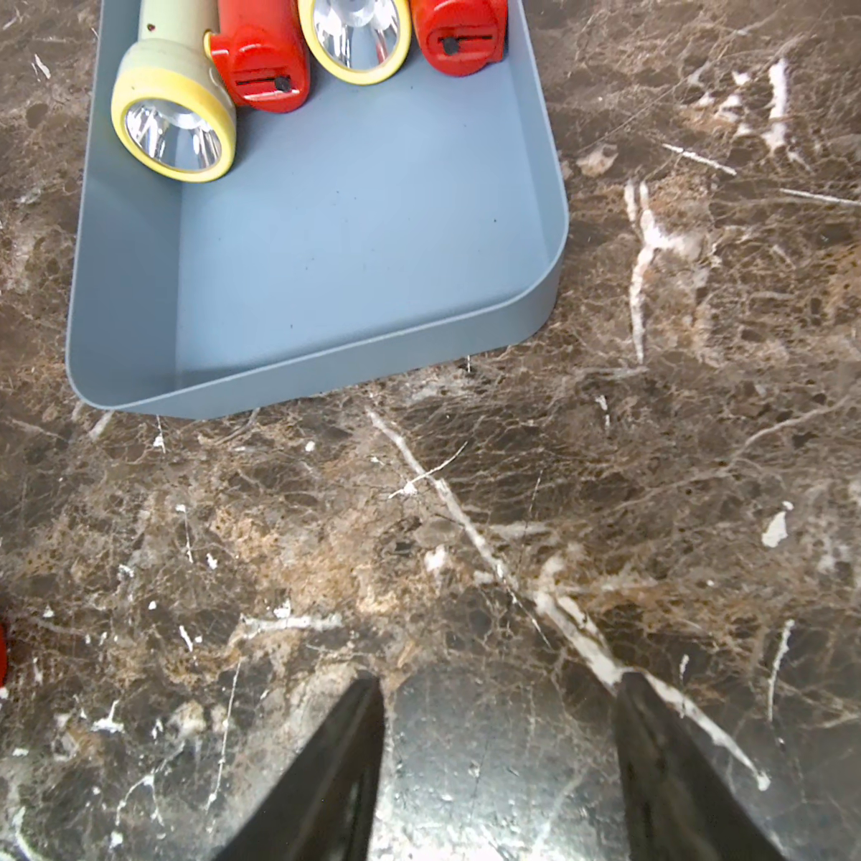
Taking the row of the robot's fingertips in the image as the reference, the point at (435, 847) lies below it.
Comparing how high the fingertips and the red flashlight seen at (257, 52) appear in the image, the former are lower.
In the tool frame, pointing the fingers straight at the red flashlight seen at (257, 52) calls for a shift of 104 millimeters to the left and 130 millimeters up.
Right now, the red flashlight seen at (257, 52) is 250 millimeters from the gripper tips.
